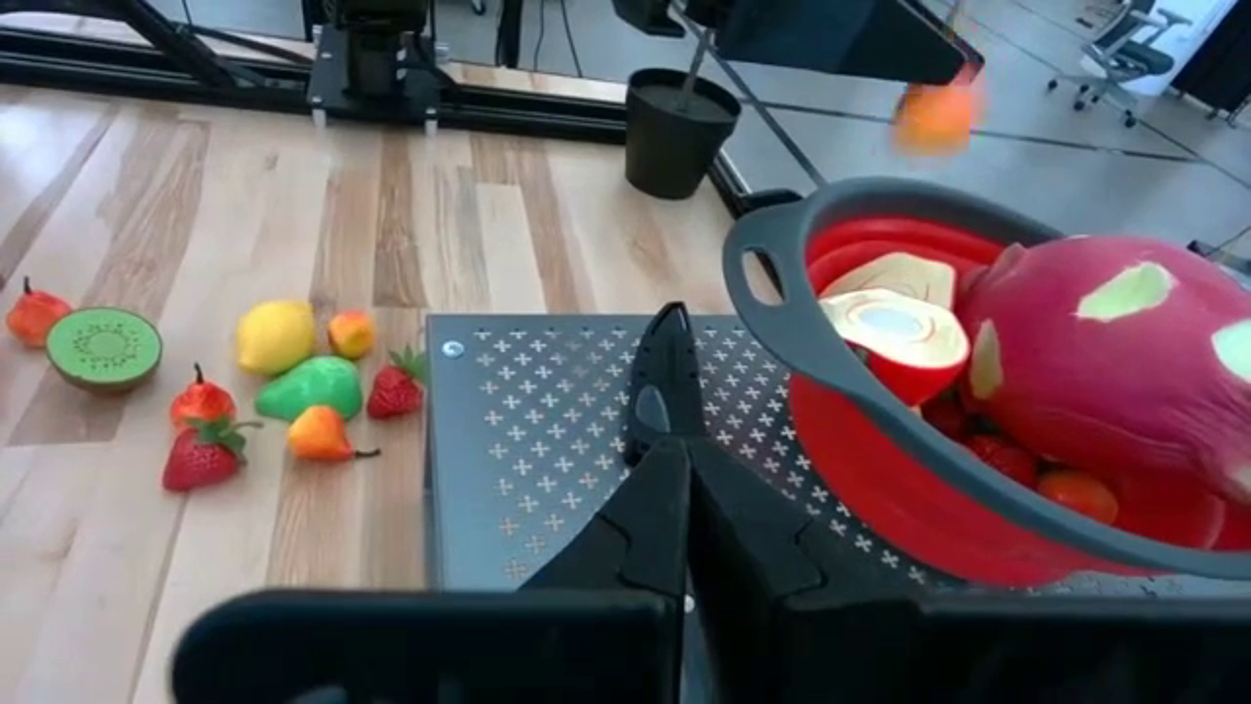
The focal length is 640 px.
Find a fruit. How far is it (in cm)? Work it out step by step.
Position in the image: (276, 333)
Edges: (276, 302), (276, 374)
Size in pixels = 374 − 302 = 72 px
True size ≈ 4.6 cm
Depth = focal length × true size ÷ size in pixels = 640 × 4.6 ÷ 72 = 40.9 cm
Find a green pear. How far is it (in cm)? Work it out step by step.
Position in the image: (323, 380)
Edges: (260, 390), (359, 387)
Size in pixels = √((359 − 260)² + (390 − 387)²) = 99 px
True size ≈ 5.7 cm
Depth = focal length × true size ÷ size in pixels = 640 × 5.7 ÷ 99 = 36.8 cm
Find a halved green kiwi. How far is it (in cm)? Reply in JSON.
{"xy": [102, 341], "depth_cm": 35.5}
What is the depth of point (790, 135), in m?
3.24
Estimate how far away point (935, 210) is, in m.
0.31
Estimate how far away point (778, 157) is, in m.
3.01
